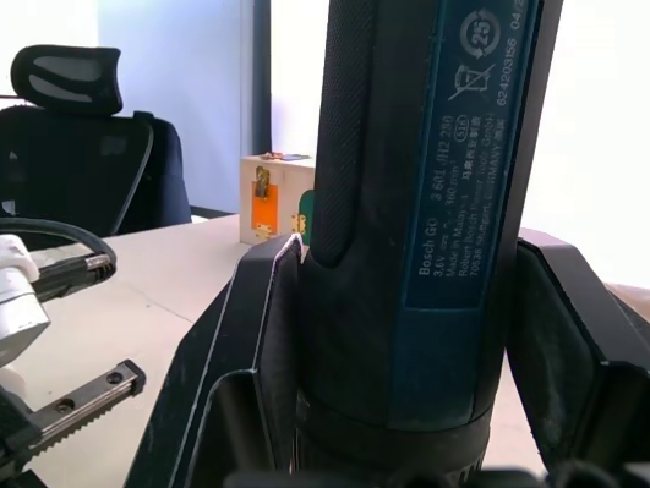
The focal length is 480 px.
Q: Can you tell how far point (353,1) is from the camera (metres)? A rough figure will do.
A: 0.07 m
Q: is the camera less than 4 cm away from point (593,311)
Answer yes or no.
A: no
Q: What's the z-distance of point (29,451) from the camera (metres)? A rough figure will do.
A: 0.14 m
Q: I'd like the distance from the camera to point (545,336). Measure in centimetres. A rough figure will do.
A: 7 cm
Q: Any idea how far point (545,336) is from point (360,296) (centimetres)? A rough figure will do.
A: 3 cm
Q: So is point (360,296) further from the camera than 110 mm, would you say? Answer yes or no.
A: no
